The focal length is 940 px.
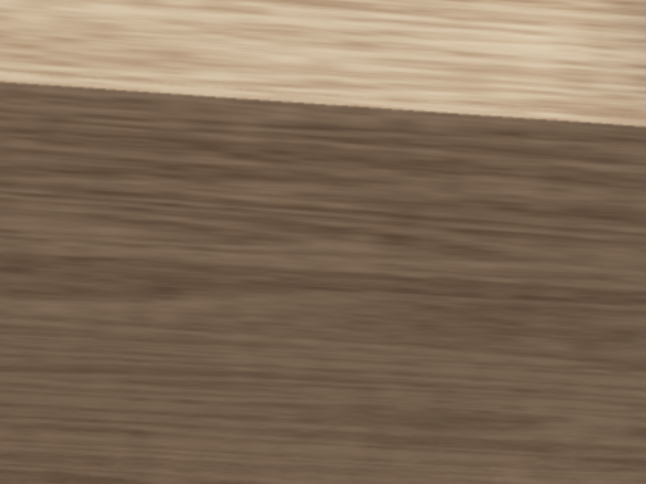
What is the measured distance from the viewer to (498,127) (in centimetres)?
29.4

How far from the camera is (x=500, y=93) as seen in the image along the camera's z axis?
29.7 cm

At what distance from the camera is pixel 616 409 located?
0.45 metres

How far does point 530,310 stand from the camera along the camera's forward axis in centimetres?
37.8

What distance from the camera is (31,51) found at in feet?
0.92
